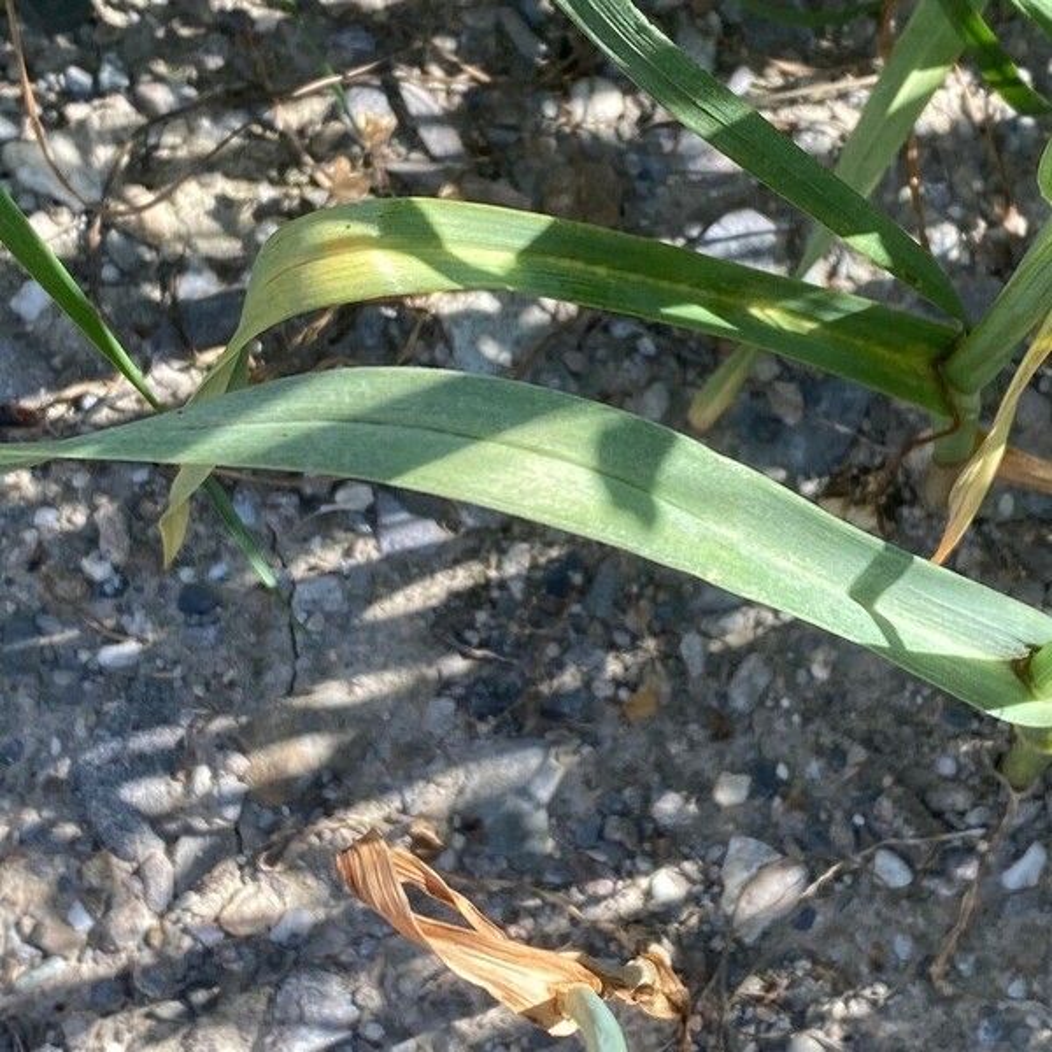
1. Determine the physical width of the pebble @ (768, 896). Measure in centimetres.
0.9cm
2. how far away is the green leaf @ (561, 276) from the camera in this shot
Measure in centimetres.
31.0cm
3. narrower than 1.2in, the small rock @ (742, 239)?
yes
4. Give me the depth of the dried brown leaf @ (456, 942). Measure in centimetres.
32.6cm
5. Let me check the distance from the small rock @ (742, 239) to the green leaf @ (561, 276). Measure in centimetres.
8.5cm
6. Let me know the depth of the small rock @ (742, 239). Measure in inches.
15.2in
